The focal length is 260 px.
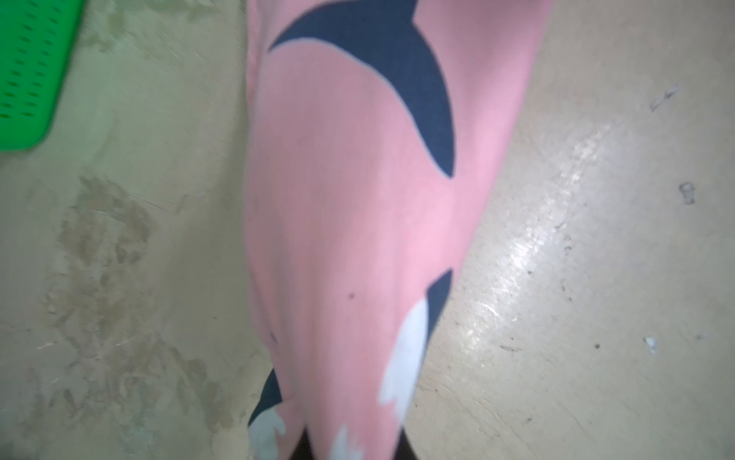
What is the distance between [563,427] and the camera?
6.21 inches

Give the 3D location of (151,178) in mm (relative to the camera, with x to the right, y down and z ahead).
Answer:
(-154, -32, 191)

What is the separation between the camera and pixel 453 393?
0.548 ft

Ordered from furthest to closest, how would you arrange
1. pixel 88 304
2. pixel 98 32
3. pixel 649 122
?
pixel 88 304, pixel 98 32, pixel 649 122

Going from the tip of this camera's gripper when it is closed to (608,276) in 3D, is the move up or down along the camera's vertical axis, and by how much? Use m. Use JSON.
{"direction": "up", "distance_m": 0.022}

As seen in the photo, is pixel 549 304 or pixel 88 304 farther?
pixel 88 304

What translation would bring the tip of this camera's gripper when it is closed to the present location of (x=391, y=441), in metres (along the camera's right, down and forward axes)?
(0.007, -0.003, -0.036)

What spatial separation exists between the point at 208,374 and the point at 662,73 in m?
0.34

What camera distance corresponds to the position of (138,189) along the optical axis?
19.4cm

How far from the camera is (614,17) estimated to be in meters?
0.14

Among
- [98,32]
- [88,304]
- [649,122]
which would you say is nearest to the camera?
[649,122]

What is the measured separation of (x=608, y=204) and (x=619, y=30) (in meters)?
0.09

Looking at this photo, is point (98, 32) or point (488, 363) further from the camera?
point (98, 32)

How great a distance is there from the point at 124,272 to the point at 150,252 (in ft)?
0.10

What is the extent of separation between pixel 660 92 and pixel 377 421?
0.673 feet

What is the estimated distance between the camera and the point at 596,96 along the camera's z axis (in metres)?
0.14

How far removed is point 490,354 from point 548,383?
3.7 centimetres

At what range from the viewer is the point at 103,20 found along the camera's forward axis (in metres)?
0.18

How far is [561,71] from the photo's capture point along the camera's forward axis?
142mm

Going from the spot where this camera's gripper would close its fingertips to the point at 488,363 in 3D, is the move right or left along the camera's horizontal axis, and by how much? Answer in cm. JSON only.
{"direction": "right", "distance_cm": 8.2}

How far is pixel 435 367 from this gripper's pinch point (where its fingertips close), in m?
0.10

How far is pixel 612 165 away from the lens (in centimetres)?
14.3

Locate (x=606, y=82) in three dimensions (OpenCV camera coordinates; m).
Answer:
(0.136, -0.072, 0.140)

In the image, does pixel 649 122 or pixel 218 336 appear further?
pixel 218 336

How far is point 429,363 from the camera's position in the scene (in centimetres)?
16.8

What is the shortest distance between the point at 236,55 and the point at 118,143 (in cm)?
11.4

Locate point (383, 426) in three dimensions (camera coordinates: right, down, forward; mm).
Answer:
(6, 47, 63)
